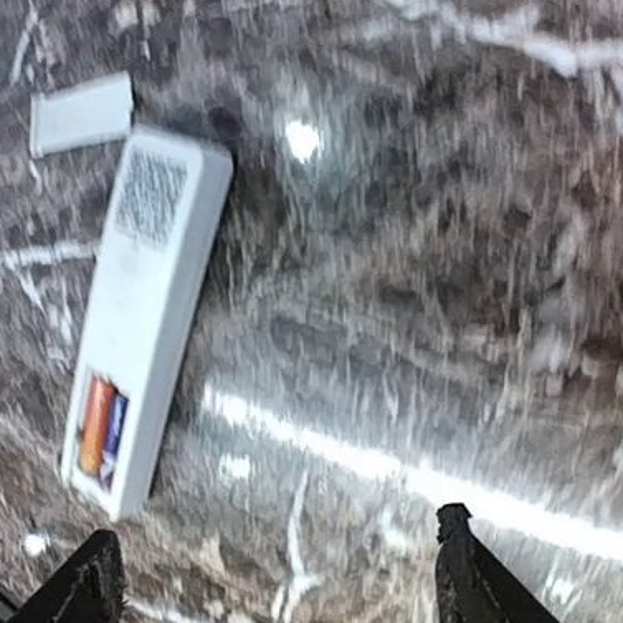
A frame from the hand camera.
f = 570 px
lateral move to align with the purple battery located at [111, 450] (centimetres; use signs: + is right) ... -6
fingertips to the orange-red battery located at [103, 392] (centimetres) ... 13
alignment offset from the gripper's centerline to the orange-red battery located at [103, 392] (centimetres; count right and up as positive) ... -7, -4
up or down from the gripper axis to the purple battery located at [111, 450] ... down
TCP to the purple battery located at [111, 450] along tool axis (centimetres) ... 9
